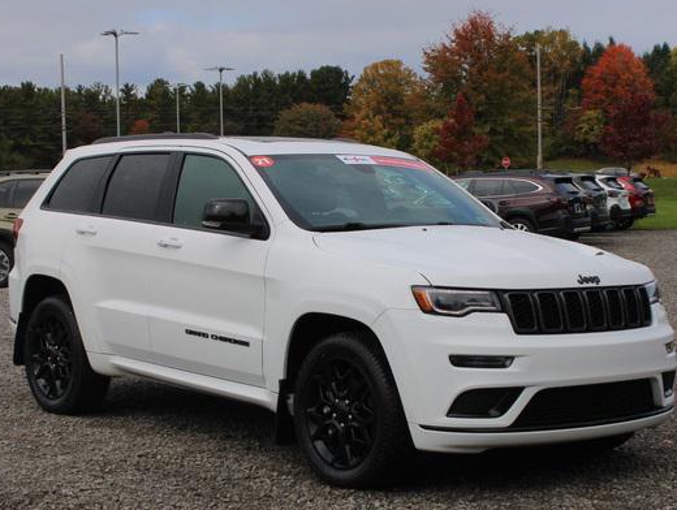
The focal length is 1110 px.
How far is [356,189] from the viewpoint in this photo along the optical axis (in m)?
6.37

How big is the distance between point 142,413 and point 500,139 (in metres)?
53.9

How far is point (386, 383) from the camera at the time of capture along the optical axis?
517 cm

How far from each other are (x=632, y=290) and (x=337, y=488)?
1.75 meters

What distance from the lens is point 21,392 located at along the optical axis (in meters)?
8.29

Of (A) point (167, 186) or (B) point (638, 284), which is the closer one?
(B) point (638, 284)

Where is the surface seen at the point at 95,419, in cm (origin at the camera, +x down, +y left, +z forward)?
(108, 159, 733)

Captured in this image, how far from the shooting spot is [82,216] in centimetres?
732

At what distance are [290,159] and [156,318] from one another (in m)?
1.21

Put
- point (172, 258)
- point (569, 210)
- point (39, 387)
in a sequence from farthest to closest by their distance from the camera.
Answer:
point (569, 210) → point (39, 387) → point (172, 258)

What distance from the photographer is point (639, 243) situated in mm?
26318

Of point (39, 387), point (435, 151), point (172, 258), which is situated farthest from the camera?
point (435, 151)

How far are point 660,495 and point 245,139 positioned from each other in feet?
10.3

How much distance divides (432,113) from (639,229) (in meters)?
40.7

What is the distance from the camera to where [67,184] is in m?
7.72

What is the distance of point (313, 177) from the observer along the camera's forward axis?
21.0ft

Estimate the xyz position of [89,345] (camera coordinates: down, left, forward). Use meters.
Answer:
(0.57, 1.58, 7.07)

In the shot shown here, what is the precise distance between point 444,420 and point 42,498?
2.00 m

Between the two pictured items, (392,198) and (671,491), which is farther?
(392,198)

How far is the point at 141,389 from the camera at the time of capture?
8393mm

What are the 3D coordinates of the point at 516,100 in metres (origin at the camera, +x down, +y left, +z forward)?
(-8.30, -9.56, 59.78)

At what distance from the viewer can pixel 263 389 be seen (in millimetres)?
5846
